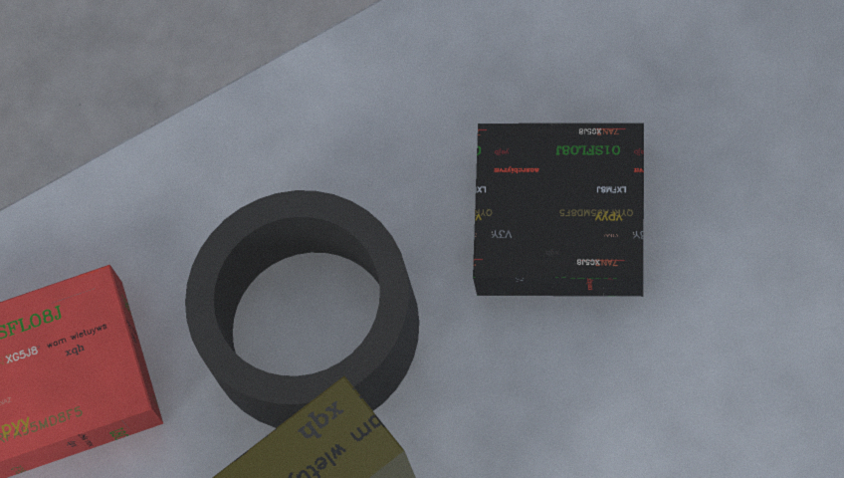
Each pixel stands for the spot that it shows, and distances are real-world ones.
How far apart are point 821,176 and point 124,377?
341mm

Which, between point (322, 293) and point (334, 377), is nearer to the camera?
point (334, 377)

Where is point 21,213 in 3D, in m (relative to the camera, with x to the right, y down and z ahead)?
(-0.196, -0.012, 1.039)

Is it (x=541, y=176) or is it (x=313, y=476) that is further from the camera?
(x=541, y=176)

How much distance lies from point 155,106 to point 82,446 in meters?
1.136

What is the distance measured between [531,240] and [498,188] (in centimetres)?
3.0

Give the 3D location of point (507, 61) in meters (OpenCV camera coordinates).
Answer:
(0.042, -0.087, 1.042)

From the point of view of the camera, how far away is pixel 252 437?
0.988 metres

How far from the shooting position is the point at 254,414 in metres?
0.980

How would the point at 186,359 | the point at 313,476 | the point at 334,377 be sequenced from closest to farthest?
1. the point at 313,476
2. the point at 334,377
3. the point at 186,359

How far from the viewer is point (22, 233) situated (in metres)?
1.035

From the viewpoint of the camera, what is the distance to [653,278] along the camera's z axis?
996 millimetres

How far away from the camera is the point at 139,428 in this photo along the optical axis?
3.245 feet

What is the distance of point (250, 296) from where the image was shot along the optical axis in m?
1.012

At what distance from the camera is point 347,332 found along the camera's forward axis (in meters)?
1.001

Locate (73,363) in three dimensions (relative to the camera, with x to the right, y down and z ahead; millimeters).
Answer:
(-161, 58, 981)

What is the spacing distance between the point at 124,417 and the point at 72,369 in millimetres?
35

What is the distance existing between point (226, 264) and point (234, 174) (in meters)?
0.076

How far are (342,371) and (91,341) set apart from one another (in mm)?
125

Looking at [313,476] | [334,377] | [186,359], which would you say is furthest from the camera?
[186,359]

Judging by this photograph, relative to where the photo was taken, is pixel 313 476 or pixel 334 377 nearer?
pixel 313 476

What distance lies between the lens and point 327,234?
0.989 metres

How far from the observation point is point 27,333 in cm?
98.8
